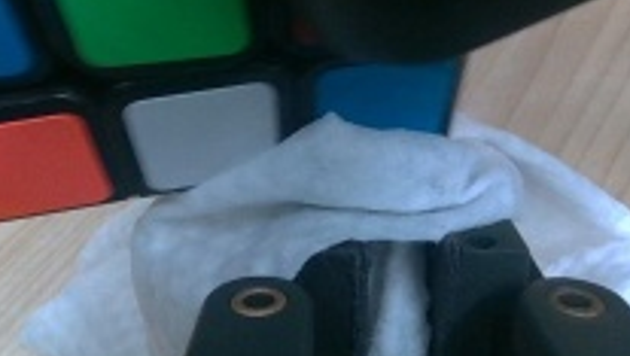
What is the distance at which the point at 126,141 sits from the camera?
0.184ft

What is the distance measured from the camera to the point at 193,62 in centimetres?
5.1

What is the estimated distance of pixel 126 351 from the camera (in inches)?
5.21

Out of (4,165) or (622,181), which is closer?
(4,165)

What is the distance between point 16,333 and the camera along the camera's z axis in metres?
0.165

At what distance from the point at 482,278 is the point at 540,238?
0.082 ft

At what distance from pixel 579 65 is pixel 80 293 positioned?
15.0cm

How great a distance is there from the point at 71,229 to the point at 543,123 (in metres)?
0.133

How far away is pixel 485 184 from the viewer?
0.331 ft

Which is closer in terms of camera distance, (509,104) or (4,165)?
(4,165)

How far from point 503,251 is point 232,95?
0.052 metres

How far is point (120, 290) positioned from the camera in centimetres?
13.5

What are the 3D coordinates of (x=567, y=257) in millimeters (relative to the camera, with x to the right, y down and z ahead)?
(42, 13, 108)

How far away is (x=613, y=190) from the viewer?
0.178 metres

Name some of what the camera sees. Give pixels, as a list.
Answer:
- crumpled white wipe (354, 184)

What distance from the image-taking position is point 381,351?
0.099 m

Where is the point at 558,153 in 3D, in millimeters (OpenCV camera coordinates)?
(67, -7, 182)
